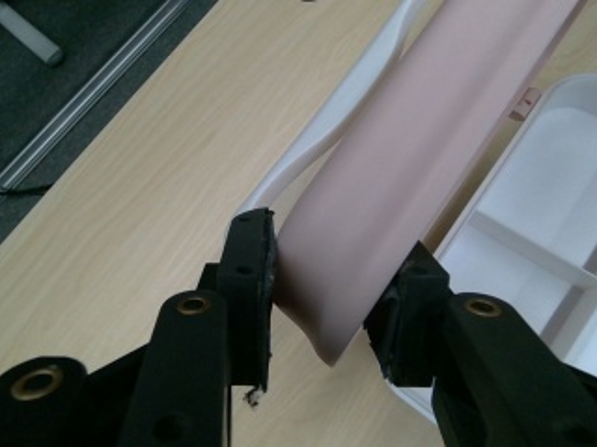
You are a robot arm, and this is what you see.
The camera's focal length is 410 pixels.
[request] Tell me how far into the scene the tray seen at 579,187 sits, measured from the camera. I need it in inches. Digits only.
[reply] 9.8
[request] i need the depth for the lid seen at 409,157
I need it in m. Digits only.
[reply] 0.088
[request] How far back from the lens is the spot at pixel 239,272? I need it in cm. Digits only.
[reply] 8.0
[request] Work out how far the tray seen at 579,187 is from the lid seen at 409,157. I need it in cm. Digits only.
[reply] 21.6
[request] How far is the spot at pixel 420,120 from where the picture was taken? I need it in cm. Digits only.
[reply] 8.9
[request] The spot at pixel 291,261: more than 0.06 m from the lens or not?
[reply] yes
